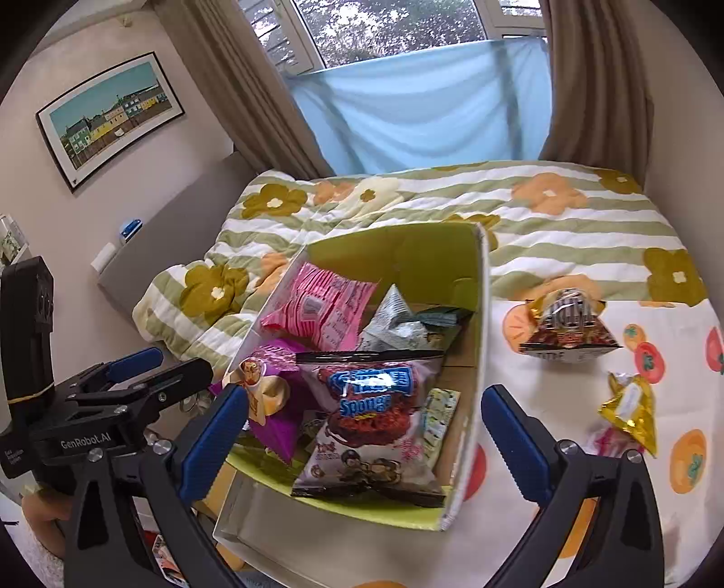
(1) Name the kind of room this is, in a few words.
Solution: A bedroom
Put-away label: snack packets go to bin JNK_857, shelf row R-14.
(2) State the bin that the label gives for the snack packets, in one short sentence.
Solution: The snack packets go to bin JNK_857.
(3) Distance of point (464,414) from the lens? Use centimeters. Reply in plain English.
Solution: Point (464,414) sits about 26.8 centimetres away.
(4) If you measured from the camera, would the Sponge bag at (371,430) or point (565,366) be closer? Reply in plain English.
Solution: The Sponge bag at (371,430) is in front.
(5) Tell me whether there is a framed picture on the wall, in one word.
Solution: Yes
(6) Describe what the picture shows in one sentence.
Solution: Black robotic grippers with blue pads are near an open box of colourful snack packets on a bed with patterned bedding, with a few more packets lying beside the box.
